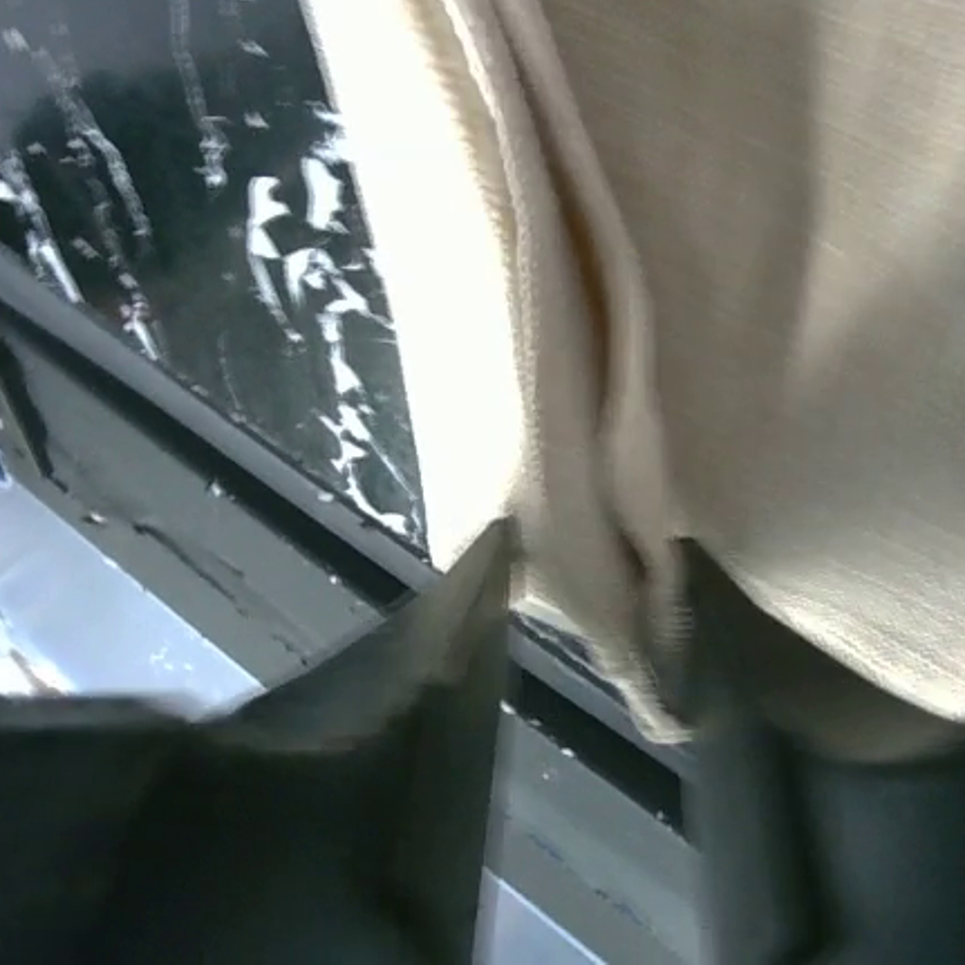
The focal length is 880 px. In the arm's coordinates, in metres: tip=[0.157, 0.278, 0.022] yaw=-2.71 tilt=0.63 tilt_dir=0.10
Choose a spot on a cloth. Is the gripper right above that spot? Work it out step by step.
Cloth: pixel (865, 254)
Where the gripper would land: (591, 551)
Gap right in the picture ≈ 0.033 m
Gap up in the picture ≈ 0.060 m
Picture right, in the arm's axes = (cos(yaw), sin(yaw)) = (cos(-2.71), sin(-2.71)) = (-0.908, -0.418)
Picture up, in the arm's axes = (-sin(yaw), cos(yaw)) = (0.418, -0.908)
Move = gap right · picture right + gap up · picture up = 0.033 · (-0.908, -0.418) + 0.060 · (0.418, -0.908) = (-0.005, -0.068) m
Target = tip + move = (0.157, 0.278) + (-0.005, -0.068) = (0.152, 0.210) m
Distance to move = √((-0.005)² + (-0.068)²) = 0.068 m
Lined up (within 0.02 m)? 0.068 ≥ 0.02, so no
